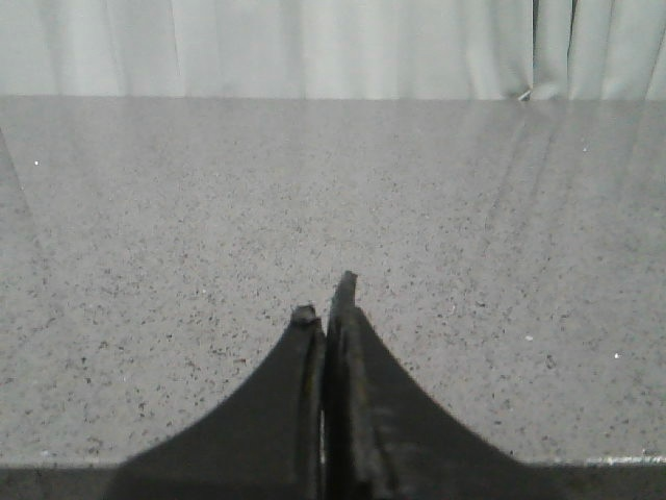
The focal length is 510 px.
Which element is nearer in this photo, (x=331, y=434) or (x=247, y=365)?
(x=331, y=434)

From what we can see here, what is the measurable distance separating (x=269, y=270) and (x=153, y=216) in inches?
5.18

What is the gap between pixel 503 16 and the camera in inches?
28.79

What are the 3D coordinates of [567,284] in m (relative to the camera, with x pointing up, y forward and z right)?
(-0.037, 0.331, 0.151)

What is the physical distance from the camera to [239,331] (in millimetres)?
286

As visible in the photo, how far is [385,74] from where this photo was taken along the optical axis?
2.521ft

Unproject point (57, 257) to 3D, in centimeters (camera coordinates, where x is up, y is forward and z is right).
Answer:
(-2.2, 35.8, -19.2)

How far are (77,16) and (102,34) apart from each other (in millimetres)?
40

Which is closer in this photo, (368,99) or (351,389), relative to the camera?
(351,389)

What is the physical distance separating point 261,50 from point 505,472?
0.75 meters

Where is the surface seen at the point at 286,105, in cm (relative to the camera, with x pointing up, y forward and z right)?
(17.5, 73.8, -6.8)

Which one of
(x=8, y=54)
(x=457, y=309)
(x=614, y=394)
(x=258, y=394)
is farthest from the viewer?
(x=8, y=54)

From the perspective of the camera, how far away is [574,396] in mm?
246

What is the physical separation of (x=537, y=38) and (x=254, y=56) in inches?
16.13

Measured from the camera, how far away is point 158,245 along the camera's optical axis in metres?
0.37

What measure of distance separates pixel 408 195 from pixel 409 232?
0.237 feet

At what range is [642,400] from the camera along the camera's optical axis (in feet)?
0.80

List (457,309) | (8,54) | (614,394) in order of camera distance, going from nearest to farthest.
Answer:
(614,394), (457,309), (8,54)

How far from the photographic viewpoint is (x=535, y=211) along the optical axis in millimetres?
427

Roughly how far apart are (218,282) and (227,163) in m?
0.22

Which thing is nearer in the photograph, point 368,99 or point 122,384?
point 122,384

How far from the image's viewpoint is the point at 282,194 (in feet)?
1.50

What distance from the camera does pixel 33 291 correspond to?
32.2 centimetres
